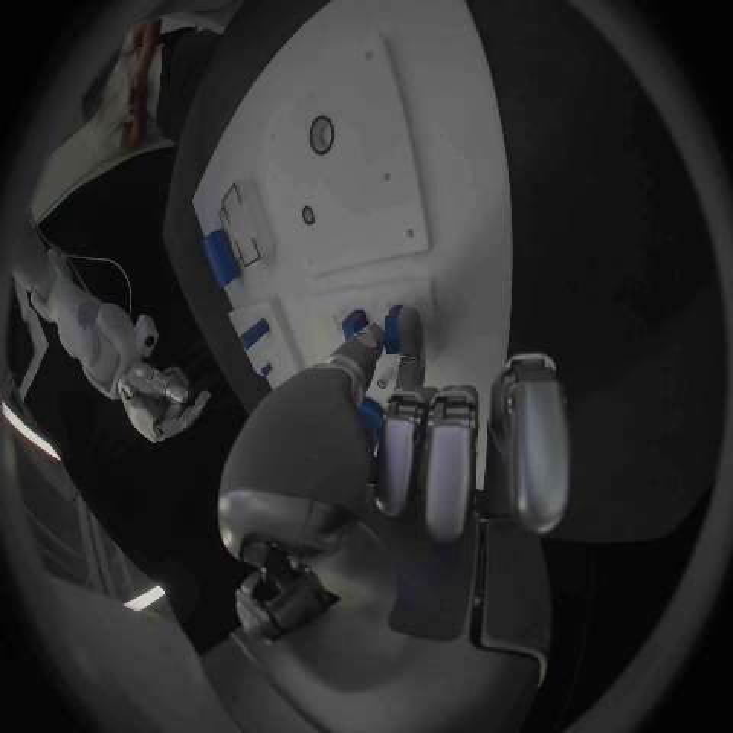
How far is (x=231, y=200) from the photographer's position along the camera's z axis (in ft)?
0.511

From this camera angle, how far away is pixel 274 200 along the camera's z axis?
0.514 feet

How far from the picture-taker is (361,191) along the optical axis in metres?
0.114

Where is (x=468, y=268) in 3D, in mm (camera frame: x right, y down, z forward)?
(61, -49, 115)

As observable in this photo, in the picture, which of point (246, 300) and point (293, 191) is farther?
point (246, 300)

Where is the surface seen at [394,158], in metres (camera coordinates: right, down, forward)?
(0.014, -0.095, 0.094)

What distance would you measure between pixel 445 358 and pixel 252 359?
0.314m

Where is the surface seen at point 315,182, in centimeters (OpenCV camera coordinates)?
(-4.0, -10.6, 12.4)

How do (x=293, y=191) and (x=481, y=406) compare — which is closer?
(x=293, y=191)

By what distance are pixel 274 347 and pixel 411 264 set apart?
0.205 metres

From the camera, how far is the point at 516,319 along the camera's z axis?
0.113m

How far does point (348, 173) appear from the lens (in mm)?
110

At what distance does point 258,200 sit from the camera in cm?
16.2

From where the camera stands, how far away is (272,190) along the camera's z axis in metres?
0.151

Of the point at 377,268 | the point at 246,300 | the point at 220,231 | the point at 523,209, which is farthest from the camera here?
the point at 246,300

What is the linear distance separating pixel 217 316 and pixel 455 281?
0.472m

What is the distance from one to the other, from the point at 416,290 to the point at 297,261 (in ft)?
0.389

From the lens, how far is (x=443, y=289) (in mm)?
130

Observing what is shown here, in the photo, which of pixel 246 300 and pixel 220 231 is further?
pixel 246 300

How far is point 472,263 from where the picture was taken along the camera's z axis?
11.2 cm

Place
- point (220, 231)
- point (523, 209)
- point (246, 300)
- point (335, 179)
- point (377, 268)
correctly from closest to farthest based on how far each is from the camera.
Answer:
point (523, 209) → point (335, 179) → point (377, 268) → point (220, 231) → point (246, 300)

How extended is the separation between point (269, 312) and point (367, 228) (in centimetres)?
15.6

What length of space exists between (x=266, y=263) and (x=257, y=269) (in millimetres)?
26
